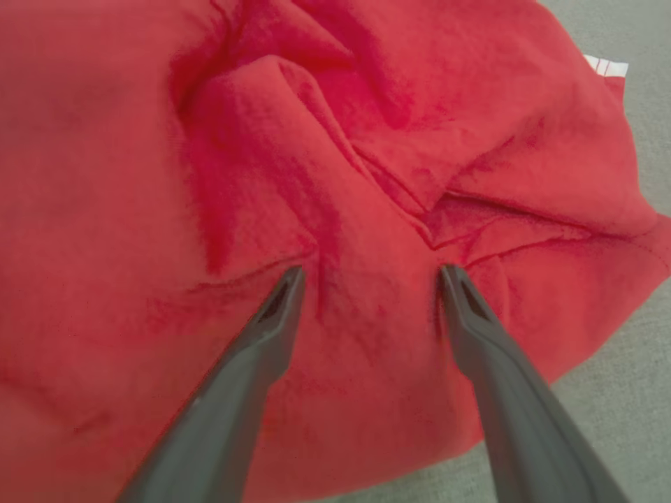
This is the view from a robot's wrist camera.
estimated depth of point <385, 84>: 12 cm
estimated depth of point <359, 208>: 10 cm
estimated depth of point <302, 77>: 11 cm
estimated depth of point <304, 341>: 10 cm
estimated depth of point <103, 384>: 10 cm
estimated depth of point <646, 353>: 13 cm
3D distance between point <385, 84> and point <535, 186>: 7 cm
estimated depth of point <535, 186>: 12 cm
